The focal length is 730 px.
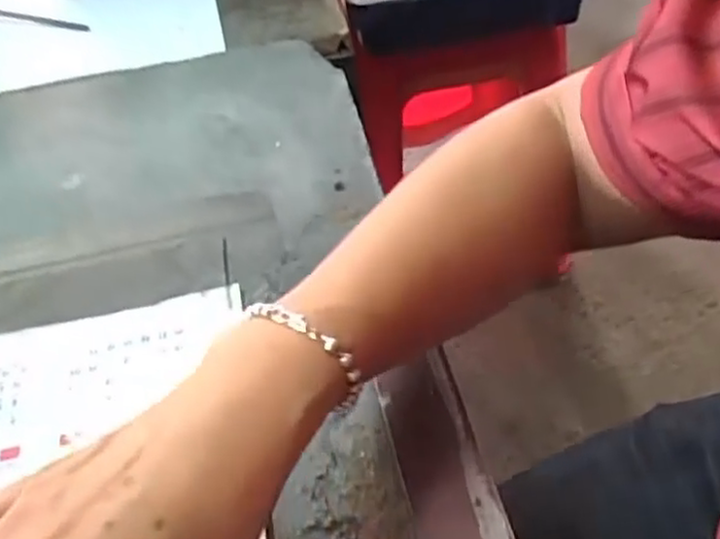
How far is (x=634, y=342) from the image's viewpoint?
1155 millimetres

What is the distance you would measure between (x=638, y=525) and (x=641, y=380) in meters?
0.770

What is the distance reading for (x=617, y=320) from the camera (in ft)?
3.812

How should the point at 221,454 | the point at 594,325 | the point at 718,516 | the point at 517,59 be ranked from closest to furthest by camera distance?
the point at 221,454, the point at 718,516, the point at 517,59, the point at 594,325

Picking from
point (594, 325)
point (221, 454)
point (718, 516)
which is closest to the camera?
point (221, 454)

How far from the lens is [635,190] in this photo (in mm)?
302

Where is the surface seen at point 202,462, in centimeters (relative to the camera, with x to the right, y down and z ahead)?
(-4.8, 6.1, 23.1)

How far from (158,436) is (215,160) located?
11.71 inches

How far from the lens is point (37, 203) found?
49.6cm

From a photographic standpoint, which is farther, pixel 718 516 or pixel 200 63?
pixel 200 63

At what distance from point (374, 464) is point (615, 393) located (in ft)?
2.831

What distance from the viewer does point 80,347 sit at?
400 mm

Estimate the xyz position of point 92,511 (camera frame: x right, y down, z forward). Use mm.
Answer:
(-80, 73, 226)

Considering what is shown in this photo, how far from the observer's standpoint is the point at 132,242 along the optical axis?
1.496 ft

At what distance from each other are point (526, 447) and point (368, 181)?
68.3 centimetres

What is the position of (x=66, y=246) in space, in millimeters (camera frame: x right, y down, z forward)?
(-175, -13, 462)

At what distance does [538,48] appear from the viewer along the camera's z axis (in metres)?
0.931

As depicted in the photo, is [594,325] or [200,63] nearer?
[200,63]

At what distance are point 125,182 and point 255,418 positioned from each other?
1.031 ft

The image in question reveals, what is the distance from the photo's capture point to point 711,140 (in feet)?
0.836

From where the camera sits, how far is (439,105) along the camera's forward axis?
133.3 centimetres

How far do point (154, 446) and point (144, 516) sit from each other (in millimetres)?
22

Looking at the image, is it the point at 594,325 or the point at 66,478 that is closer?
the point at 66,478
